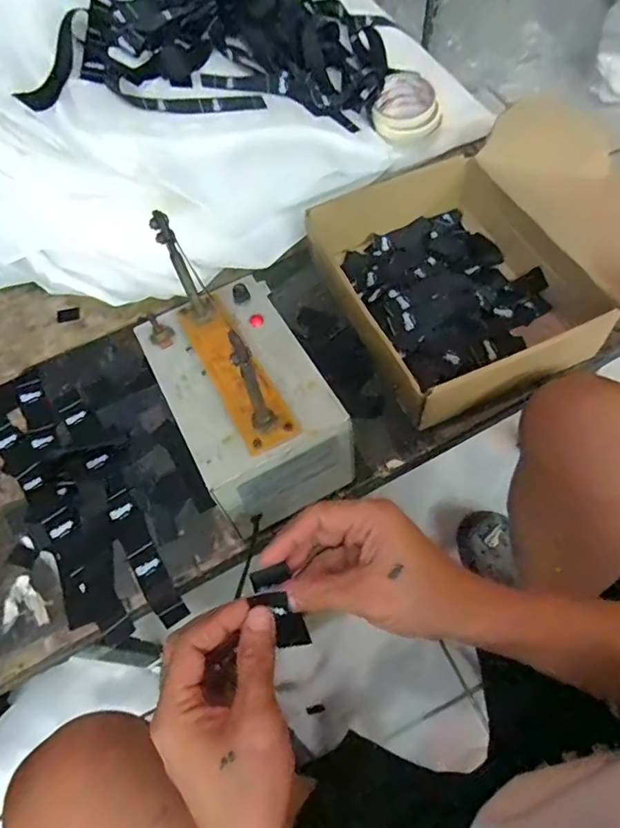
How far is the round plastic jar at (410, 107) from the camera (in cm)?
69.4
